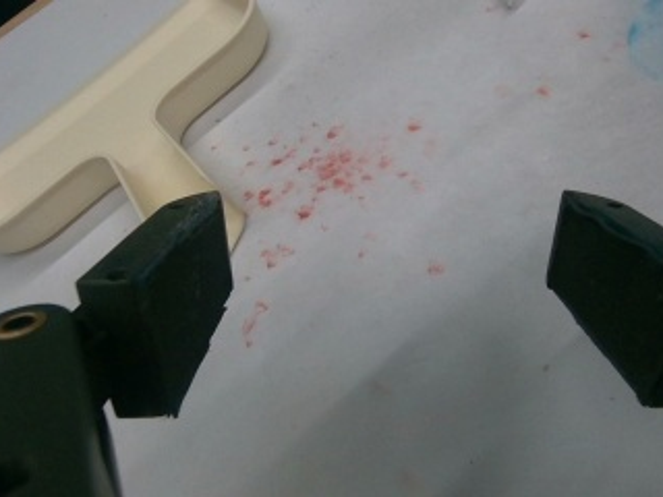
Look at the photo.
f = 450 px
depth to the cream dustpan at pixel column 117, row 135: 22.9 centimeters
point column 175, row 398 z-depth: 8.1 centimeters
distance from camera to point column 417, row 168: 15.3 centimeters
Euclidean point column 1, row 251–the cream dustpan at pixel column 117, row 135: 7.2 centimeters
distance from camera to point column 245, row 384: 13.8 centimeters
